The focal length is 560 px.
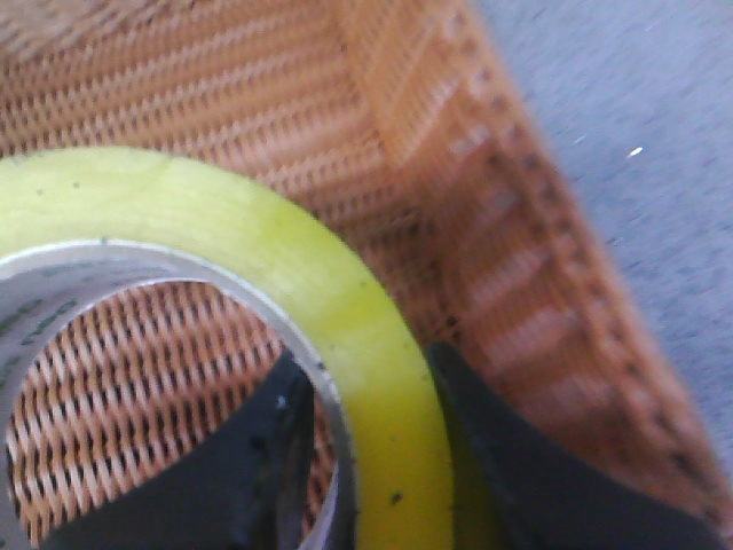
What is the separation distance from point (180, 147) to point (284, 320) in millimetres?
160

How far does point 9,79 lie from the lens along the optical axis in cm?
24.5

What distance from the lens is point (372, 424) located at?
3.50 inches

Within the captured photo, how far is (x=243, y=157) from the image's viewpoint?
0.223 m

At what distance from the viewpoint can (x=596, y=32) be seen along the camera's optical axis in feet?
0.811

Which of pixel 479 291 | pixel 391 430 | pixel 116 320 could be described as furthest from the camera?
pixel 116 320

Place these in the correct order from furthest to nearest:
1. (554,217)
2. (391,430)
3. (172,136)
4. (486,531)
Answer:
(172,136), (554,217), (391,430), (486,531)

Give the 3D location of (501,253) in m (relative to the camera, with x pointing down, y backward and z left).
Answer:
(0.000, -0.173, -0.041)

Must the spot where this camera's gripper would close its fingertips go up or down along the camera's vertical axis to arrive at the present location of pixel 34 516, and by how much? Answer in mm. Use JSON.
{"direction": "down", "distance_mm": 55}

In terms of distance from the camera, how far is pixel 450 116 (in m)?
0.179

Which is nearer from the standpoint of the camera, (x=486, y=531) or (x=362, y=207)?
(x=486, y=531)

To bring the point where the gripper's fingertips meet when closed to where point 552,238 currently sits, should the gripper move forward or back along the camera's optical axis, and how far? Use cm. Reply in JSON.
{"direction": "forward", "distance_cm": 3.6}

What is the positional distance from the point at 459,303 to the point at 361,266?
0.356ft

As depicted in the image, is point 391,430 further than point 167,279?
No

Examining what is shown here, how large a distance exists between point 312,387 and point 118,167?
0.048 metres

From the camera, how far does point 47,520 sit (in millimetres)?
189

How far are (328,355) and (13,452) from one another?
16.5 centimetres

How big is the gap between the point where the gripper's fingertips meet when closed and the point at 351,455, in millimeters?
28

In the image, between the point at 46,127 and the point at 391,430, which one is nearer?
the point at 391,430

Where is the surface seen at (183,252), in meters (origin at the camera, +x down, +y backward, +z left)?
(0.000, -0.089, 0.029)

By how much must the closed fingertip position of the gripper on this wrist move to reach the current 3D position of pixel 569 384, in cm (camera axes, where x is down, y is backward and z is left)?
(0.3, -4.0, -5.6)

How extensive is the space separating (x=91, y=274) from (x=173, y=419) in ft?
0.346

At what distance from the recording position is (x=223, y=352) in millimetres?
201

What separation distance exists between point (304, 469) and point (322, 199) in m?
0.132

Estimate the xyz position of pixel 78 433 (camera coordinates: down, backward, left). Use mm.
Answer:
(63, -197, 100)

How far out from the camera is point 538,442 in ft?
0.250

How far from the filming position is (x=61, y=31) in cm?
24.8
